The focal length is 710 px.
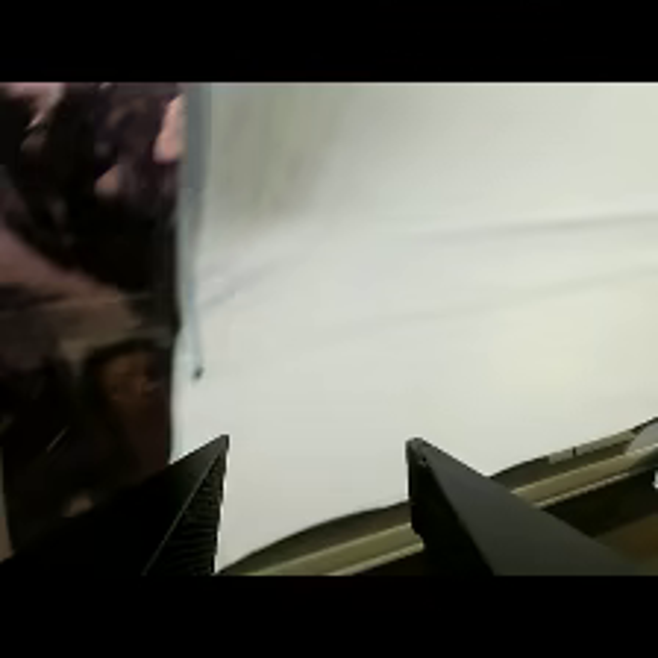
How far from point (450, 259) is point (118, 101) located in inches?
6.39

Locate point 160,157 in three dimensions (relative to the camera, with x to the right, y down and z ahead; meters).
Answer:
(-0.044, -0.055, 0.210)

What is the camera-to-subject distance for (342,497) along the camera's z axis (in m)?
0.408

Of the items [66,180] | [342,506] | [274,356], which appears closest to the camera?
[66,180]

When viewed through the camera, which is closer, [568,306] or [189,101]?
[189,101]

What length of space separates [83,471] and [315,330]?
0.112 m

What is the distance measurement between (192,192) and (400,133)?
7.6 centimetres

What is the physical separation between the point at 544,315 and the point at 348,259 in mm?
146

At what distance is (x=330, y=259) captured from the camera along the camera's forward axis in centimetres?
27.2

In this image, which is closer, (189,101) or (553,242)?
(189,101)

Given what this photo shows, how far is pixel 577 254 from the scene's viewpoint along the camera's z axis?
0.345 metres

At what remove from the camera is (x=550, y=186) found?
30.1 centimetres

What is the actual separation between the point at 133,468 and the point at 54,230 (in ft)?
0.415

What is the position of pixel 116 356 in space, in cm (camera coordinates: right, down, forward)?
(-7.0, 0.6, 25.6)

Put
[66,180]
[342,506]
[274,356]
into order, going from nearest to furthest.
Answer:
[66,180], [274,356], [342,506]

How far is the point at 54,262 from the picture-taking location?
218 millimetres

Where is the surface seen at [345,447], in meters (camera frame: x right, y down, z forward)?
(0.020, 0.057, 0.372)

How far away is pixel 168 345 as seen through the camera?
0.866 feet

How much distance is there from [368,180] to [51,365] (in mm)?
130

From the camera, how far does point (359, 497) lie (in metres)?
0.417

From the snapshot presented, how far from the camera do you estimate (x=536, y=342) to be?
0.387 m

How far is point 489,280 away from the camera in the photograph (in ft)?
1.078
